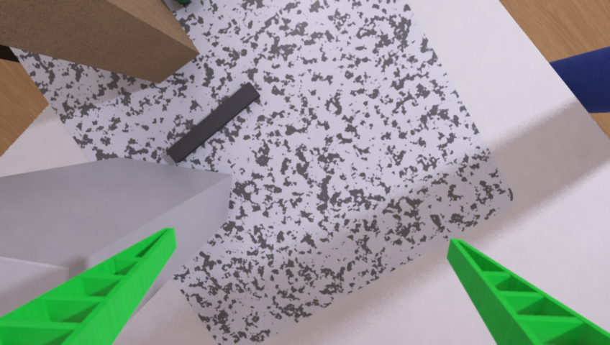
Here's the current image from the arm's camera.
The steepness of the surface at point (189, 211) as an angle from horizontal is 90°.
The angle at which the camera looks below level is 81°.
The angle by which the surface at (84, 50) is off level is 90°.
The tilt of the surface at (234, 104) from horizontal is 0°.
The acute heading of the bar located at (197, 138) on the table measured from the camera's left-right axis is 38°.
